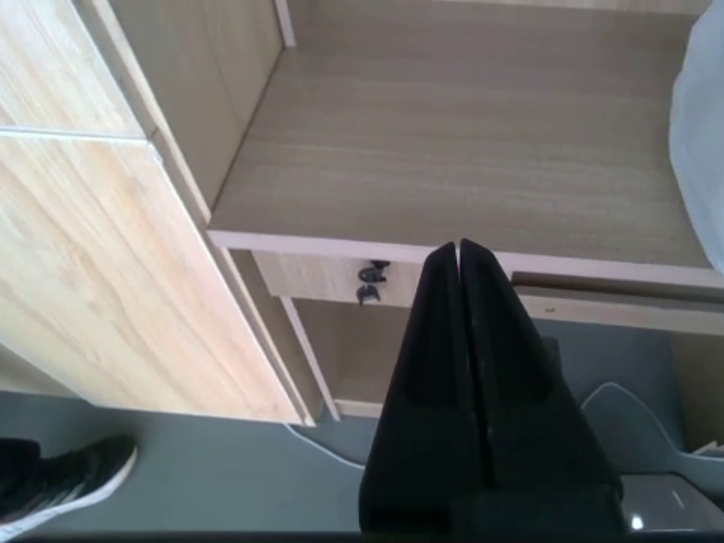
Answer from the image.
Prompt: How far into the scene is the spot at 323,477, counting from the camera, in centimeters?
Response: 109.6

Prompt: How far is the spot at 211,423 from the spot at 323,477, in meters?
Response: 0.301

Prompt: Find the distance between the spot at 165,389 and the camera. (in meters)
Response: 0.976

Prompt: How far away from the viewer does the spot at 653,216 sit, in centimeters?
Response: 49.6

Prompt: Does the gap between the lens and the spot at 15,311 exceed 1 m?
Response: Nope.

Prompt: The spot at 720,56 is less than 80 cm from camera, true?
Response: Yep.

